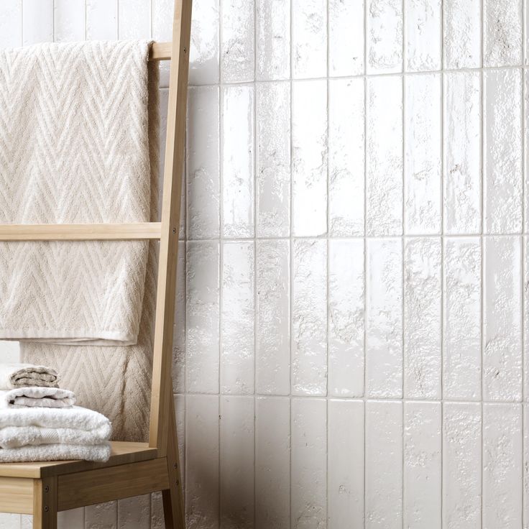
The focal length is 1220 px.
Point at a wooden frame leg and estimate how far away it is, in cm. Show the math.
Pixel: (44, 503)
Edge pixels: (44, 528), (45, 478)
Apparent span = √((45 − 44)² + (528 − 478)²) = 50 px
Actual span ≈ 7.5 cm
Distance = focal length × actual span / apparent span = 1220 × 7.5 / 50 = 183.0 cm
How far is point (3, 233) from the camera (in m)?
2.191
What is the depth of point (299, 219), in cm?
221.9
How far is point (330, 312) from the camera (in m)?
2.195
